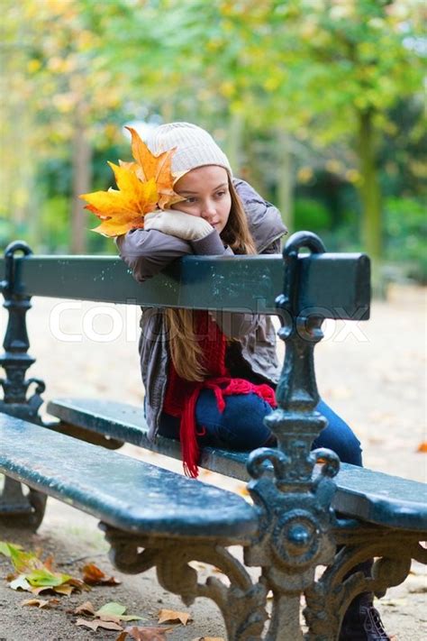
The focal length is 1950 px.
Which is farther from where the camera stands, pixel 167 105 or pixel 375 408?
pixel 167 105

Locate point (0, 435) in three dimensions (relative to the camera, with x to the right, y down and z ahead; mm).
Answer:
(-725, 392, 6629)

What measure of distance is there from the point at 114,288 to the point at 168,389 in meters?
0.42

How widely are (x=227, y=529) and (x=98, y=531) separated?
4.54 meters

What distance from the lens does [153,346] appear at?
6.21m

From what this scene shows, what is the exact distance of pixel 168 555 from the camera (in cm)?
473

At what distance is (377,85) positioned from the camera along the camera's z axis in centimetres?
3775

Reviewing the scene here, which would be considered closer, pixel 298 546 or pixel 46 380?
pixel 298 546

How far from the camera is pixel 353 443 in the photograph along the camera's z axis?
234 inches

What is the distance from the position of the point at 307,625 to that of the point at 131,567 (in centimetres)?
54

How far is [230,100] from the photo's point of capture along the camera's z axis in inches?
1614

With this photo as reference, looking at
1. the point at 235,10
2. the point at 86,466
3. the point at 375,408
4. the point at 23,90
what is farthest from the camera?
the point at 23,90

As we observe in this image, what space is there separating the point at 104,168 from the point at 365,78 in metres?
34.8

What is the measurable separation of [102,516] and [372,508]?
722 millimetres

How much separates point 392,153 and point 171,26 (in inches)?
1341

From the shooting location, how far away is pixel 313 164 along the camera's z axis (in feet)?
224

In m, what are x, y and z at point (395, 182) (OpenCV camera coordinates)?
(6.06, -4.60, 65.06)

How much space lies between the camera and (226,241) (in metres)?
6.17

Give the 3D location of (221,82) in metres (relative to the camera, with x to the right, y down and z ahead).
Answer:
(0.14, -4.36, 35.75)

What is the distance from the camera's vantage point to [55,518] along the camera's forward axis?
9250mm

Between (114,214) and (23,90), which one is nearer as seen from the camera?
(114,214)

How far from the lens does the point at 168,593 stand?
285 inches

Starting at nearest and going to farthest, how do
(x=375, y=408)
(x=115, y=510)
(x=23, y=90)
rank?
(x=115, y=510) → (x=375, y=408) → (x=23, y=90)
